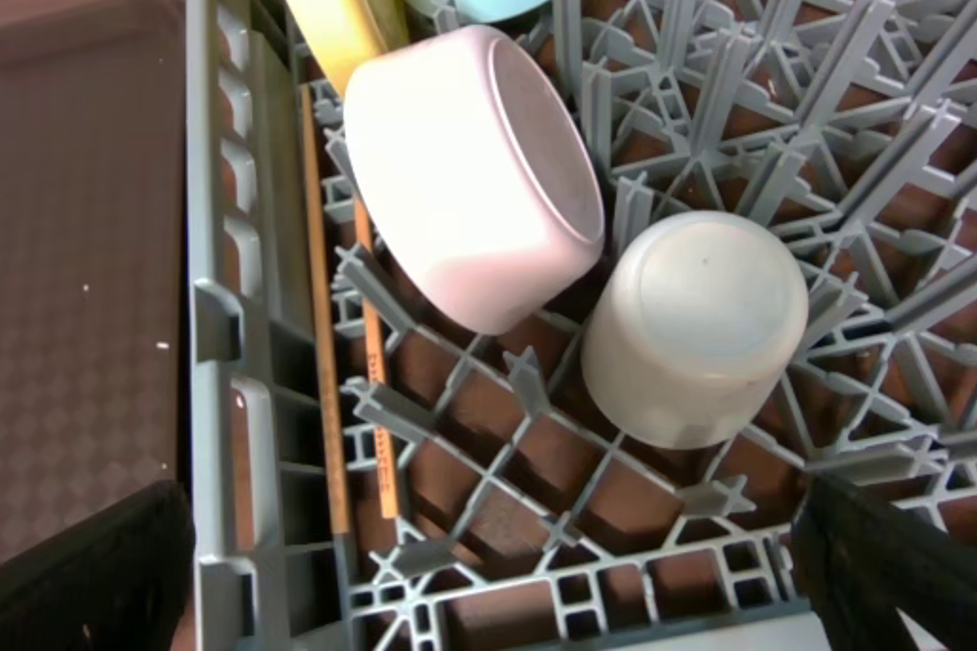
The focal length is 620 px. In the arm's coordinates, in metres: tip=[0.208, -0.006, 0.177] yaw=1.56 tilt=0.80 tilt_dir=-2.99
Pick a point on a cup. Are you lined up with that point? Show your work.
Cup: at (699, 319)
Where the gripper would land if lowered straight down: (553, 536)
Gap right in the image ≈ 0.050 m
Gap up in the image ≈ 0.060 m
Image right, in the arm's axes = (cos(yaw), sin(yaw)) = (cos(1.56), sin(1.56)) = (0.011, 1.000)
Image up, in the arm's axes = (-sin(yaw), cos(yaw)) = (-1.000, 0.011)
Move = gap right × image right + gap up × image up = 0.050 × (0.011, 1.000) + 0.060 × (-1.000, 0.011) = (-0.059, 0.051) m
Target = tip + move = (0.208, -0.006) + (-0.059, 0.051) = (0.149, 0.045) m
Distance to move = √((-0.059)² + 0.051²) = 0.078 m
Lined up (within 0.02 m)? 0.078 ≥ 0.02, so no
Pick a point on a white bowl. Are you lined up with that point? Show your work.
White bowl: at (475, 175)
Where the gripper would land if lowered straight down: (553, 536)
Gap right in the image ≈ -0.014 m
Gap up in the image ≈ 0.103 m
Image right, in the arm's axes = (cos(yaw), sin(yaw)) = (cos(1.56), sin(1.56)) = (0.011, 1.000)
Image up, in the arm's axes = (-sin(yaw), cos(yaw)) = (-1.000, 0.011)
Move = gap right × image right + gap up × image up = -0.014 × (0.011, 1.000) + 0.103 × (-1.000, 0.011) = (-0.103, -0.013) m
Target = tip + move = (0.208, -0.006) + (-0.103, -0.013) = (0.105, -0.019) m
Distance to move = √((-0.103)² + (-0.013)²) = 0.104 m
Lined up (within 0.02 m)? 0.104 ≥ 0.02, so no
